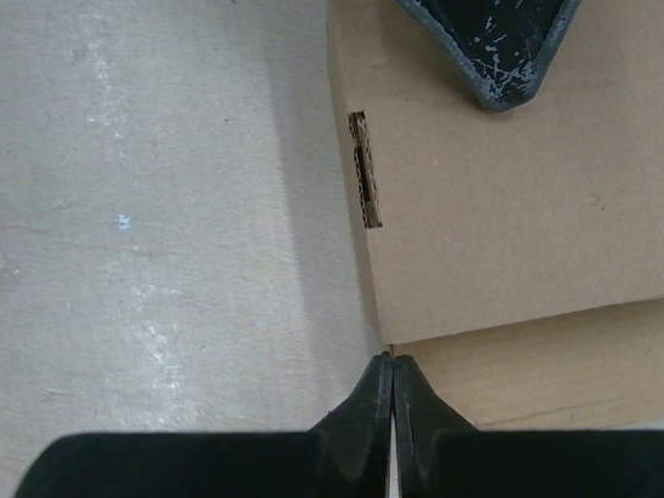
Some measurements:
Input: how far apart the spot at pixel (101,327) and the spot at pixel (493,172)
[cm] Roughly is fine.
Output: Around 14 centimetres
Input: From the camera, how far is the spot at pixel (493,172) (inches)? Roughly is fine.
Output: Around 5 inches
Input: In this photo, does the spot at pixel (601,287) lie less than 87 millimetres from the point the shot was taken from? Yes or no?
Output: No
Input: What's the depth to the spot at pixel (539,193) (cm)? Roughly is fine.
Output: Around 13 centimetres
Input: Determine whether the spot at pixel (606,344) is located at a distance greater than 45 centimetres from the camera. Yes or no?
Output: No
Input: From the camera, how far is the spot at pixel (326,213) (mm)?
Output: Around 188 millimetres
